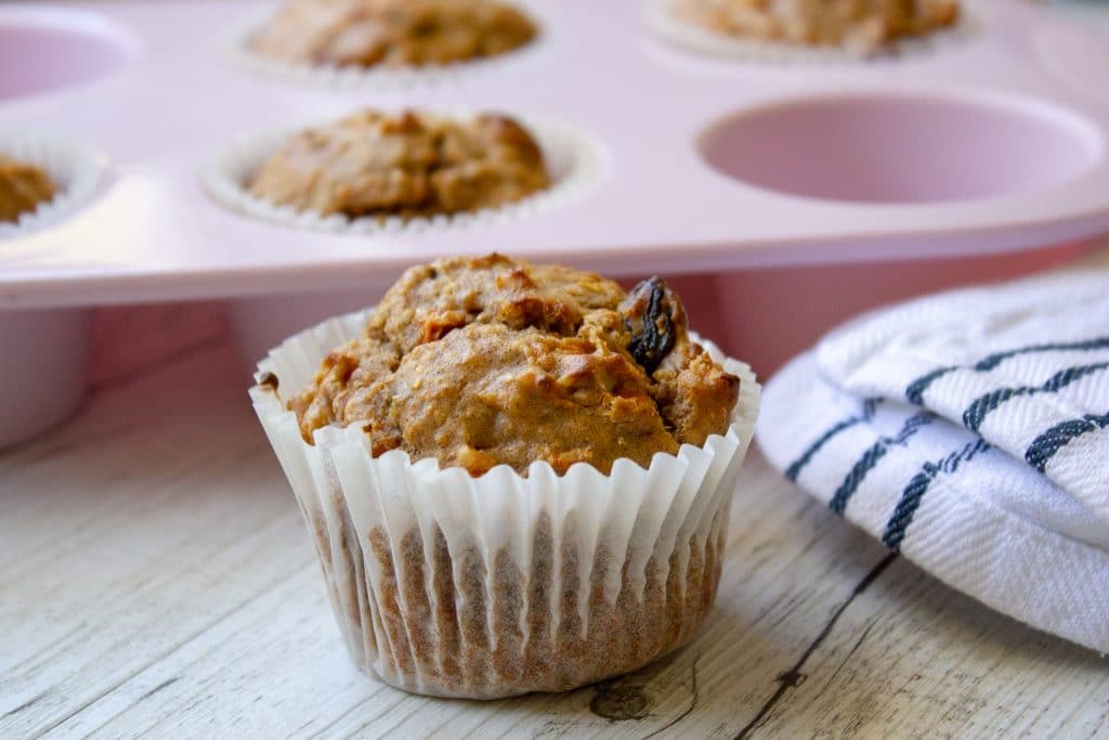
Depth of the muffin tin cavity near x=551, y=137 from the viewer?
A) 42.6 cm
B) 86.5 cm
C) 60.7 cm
A)
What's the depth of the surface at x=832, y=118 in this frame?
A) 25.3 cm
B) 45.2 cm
B)
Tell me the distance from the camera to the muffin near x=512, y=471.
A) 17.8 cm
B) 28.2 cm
B)
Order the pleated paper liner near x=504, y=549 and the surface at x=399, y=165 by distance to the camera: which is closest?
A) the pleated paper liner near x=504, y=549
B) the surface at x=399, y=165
A)
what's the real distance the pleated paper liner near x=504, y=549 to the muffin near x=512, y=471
1.4 cm
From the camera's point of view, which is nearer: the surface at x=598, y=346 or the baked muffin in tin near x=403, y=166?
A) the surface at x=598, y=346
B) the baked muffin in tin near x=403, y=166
A)
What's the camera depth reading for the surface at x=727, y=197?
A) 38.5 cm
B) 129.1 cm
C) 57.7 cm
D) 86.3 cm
A)
